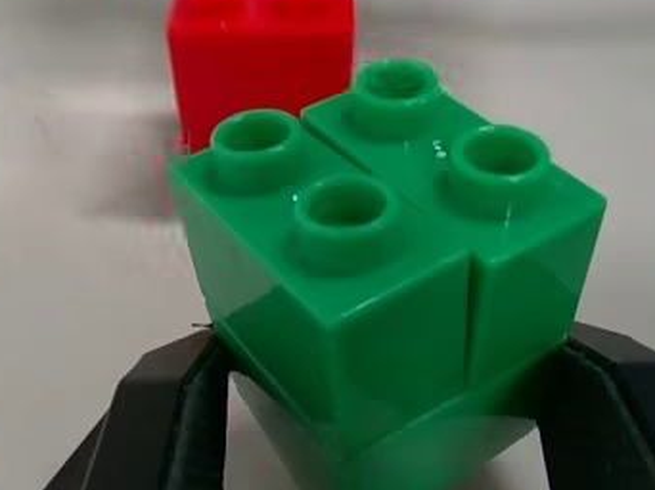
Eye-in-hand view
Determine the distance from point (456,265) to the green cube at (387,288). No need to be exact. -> approximately 8 millimetres
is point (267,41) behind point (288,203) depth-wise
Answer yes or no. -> yes
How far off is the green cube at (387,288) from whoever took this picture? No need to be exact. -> approximately 70 millimetres
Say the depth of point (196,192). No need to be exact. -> approximately 87 millimetres
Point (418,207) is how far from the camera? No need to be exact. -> approximately 80 millimetres
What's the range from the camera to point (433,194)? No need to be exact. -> approximately 82 millimetres
